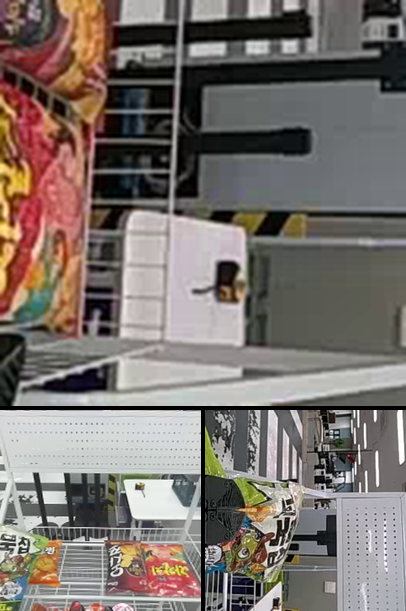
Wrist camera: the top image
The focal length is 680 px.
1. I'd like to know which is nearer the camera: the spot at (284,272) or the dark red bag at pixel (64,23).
the dark red bag at pixel (64,23)
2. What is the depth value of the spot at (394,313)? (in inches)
80.0in
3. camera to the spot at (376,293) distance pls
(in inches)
81.2in
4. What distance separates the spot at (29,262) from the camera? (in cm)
45.7cm
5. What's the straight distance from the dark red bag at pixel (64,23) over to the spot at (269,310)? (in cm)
181.6cm
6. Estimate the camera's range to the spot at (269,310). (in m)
2.191m
